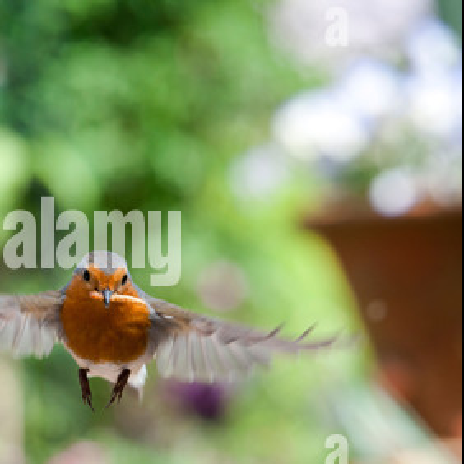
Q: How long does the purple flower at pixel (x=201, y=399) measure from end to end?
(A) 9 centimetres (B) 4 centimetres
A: B
